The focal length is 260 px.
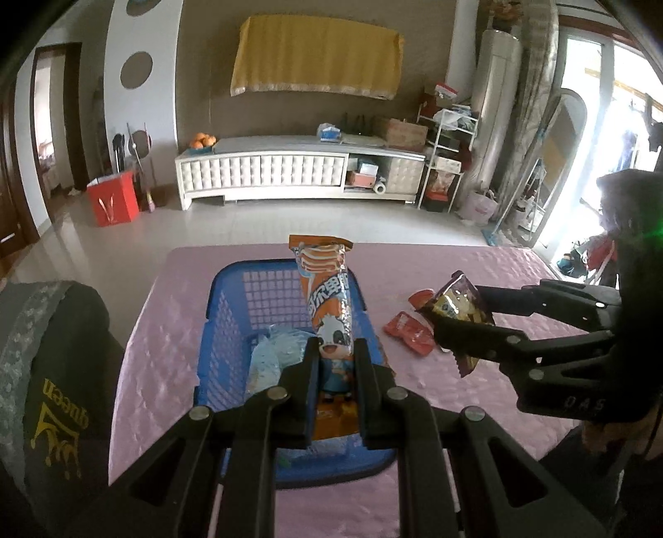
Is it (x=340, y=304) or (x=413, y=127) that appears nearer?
(x=340, y=304)

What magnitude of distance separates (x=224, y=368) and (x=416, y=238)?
4.775 ft

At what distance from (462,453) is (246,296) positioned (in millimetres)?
329

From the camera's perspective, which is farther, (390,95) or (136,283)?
(390,95)

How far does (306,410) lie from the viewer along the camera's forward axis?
0.238 ft

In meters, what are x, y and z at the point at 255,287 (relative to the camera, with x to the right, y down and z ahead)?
(-0.109, 0.014, 0.335)

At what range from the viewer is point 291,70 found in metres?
1.230

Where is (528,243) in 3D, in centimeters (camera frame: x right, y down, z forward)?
(158.7, -28.5, 164.0)

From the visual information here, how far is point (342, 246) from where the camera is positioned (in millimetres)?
149

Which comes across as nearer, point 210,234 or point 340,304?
point 340,304

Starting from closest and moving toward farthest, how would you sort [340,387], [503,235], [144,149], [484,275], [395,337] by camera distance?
1. [340,387]
2. [395,337]
3. [484,275]
4. [144,149]
5. [503,235]

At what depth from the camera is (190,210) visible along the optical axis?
4.849ft

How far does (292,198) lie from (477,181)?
1442 millimetres

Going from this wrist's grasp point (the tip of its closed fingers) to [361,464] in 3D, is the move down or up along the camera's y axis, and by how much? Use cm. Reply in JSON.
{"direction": "down", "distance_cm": 11.0}

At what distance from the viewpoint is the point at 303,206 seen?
5.328 ft

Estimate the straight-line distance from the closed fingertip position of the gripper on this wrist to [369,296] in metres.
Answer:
0.351

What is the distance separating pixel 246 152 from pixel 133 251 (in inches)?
35.67

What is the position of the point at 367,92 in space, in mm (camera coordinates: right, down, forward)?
(223, -1302, 1424)

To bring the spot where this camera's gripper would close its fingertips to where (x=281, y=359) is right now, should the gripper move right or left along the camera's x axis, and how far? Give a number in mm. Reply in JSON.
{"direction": "left", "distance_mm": 71}

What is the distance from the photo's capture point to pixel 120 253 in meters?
1.104

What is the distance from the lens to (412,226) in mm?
1619

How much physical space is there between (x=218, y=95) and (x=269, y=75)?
392mm

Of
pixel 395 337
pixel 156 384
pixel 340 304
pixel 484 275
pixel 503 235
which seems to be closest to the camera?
pixel 340 304

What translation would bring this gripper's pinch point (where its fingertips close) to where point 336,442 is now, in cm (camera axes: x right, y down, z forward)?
(0.2, 15.4, 11.7)

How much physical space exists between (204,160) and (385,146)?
1190mm

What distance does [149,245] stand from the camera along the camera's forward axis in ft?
3.893

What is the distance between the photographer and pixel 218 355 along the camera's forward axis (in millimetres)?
247
